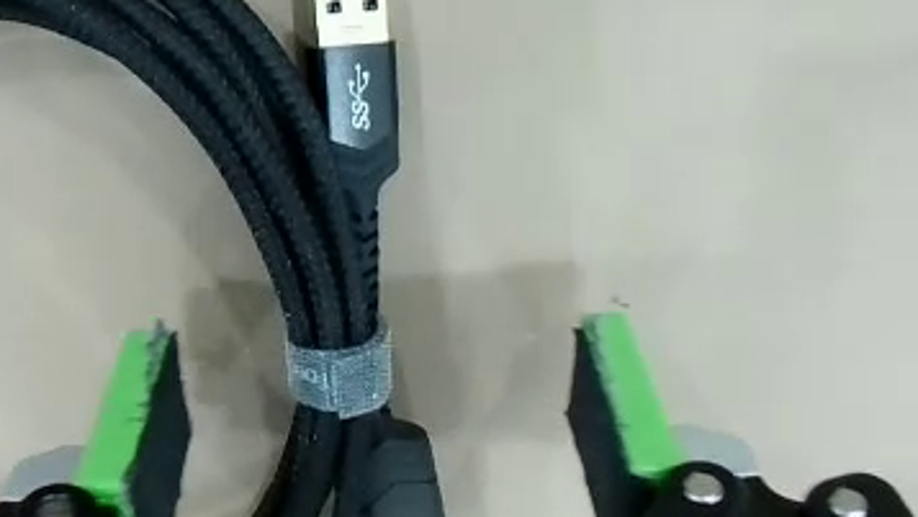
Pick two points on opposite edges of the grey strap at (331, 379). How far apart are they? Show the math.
Real size ≈ 1.6 cm
Endpoints: (292, 388), (392, 367)
Size in the image = sqrt((392 - 292)^2 + (388 - 367)^2) = 102 px
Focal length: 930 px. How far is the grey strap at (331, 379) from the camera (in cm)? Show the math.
Distance = focal length * real size / size in the image = 930 * 1.6 / 102 = 14.6 cm
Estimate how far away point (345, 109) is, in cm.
14.2
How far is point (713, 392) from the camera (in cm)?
16.6
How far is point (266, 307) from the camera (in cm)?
15.7
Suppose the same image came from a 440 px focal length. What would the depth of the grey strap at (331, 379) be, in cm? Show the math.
Distance = focal length * real size / size in the image = 440 * 1.6 / 102 = 6.9 cm
